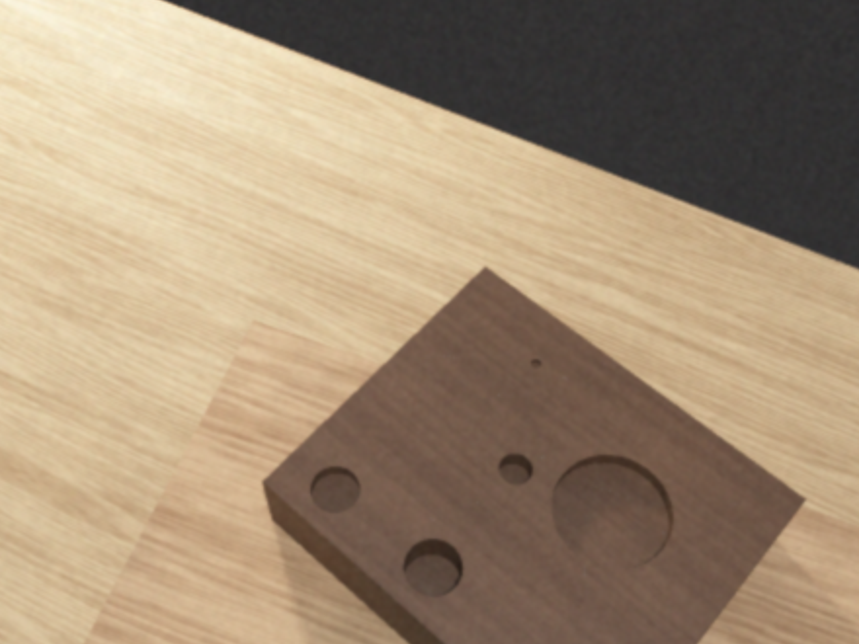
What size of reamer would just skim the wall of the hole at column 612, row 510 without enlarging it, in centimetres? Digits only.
5

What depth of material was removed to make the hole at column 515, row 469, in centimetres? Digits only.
1

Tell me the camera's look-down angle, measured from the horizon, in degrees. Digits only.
59

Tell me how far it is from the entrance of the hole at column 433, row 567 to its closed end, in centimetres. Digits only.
2

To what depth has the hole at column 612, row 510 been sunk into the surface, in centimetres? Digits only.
1

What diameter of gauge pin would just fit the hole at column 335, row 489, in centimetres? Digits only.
2

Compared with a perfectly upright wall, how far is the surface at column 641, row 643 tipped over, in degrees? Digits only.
90

